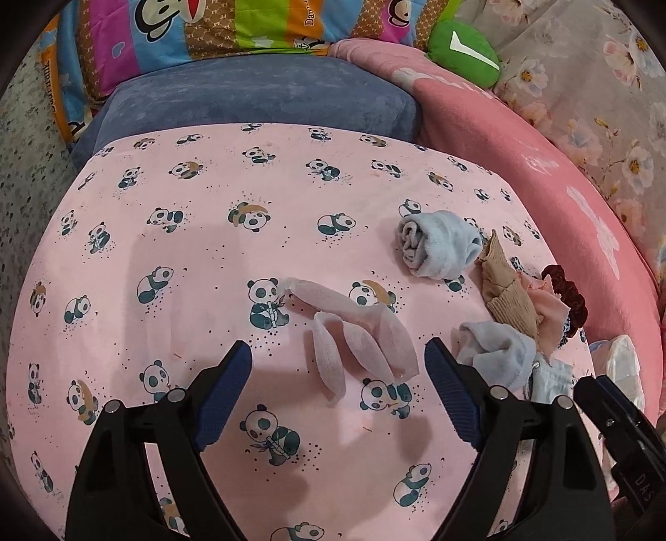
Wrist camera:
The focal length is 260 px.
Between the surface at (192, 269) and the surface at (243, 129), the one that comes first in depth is the surface at (192, 269).
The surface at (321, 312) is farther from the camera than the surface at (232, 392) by 0.064 m.
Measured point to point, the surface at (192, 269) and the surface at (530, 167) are 0.540 m apart.
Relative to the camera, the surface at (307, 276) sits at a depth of 0.173 m.
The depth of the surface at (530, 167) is 0.353 m.
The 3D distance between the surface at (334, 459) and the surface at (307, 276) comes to 0.119 m.
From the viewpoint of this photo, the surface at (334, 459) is 0.117 m away.
